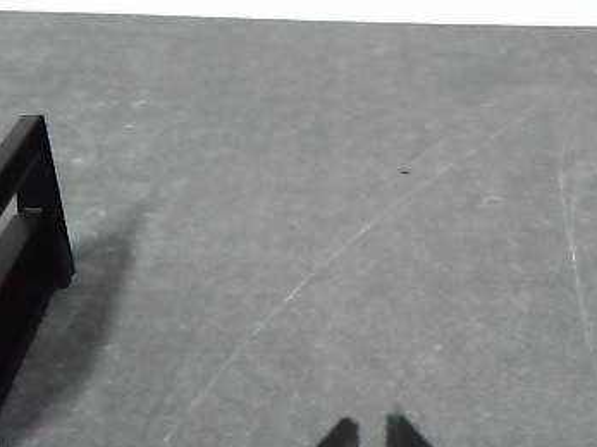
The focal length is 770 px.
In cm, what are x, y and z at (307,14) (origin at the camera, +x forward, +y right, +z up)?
(71.5, 0.9, 18.9)

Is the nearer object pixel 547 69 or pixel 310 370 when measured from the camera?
pixel 310 370

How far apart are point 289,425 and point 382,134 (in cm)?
26.5

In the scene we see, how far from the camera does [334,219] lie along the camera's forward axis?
0.41 m

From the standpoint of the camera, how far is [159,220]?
0.41 metres

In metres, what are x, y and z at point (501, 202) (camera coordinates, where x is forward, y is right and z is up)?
(0.430, 0.114, 0.012)

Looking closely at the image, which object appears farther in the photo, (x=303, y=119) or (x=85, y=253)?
(x=303, y=119)

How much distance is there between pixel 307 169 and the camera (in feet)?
1.51

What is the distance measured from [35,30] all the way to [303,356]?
1.528 ft

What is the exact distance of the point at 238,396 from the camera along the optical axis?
0.979 ft

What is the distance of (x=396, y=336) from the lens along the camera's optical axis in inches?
12.94

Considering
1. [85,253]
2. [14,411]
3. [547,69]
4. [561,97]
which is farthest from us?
[547,69]

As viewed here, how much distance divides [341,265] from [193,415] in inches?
4.53

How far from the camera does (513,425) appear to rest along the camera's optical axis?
28.3 centimetres

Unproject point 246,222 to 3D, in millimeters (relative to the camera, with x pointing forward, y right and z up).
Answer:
(410, -27, 0)

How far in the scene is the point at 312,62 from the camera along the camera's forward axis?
0.62m

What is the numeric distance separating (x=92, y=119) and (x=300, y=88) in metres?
0.15

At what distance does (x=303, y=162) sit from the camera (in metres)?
0.47

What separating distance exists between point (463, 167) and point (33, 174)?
25.0 centimetres

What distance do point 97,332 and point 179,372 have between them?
0.04 meters

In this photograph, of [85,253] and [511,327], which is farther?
[85,253]

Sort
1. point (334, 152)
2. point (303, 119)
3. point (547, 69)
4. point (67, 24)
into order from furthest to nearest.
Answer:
point (67, 24) → point (547, 69) → point (303, 119) → point (334, 152)

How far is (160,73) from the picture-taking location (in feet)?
1.94
